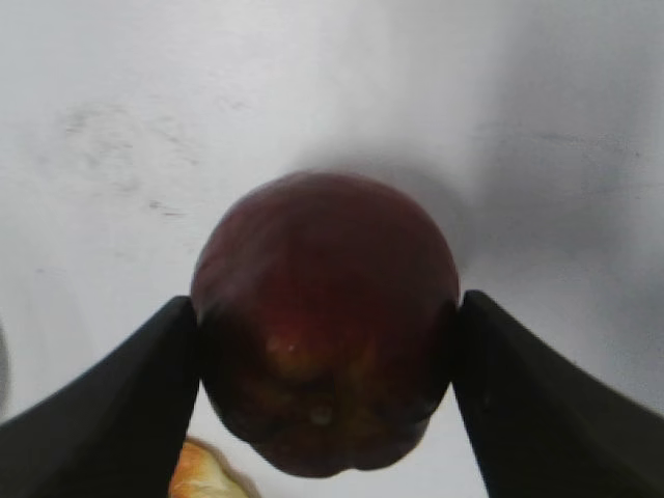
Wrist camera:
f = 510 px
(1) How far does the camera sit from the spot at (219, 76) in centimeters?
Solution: Roughly 18.5 centimeters from the viewpoint.
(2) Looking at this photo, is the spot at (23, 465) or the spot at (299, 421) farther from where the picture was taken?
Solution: The spot at (299, 421) is the more distant one.
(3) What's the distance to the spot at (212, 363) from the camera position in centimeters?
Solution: Roughly 11.0 centimeters.
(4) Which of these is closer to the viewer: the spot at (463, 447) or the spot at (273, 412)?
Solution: The spot at (273, 412) sits closer.
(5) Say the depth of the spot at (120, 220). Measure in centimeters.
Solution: About 21.2 centimeters from the camera.
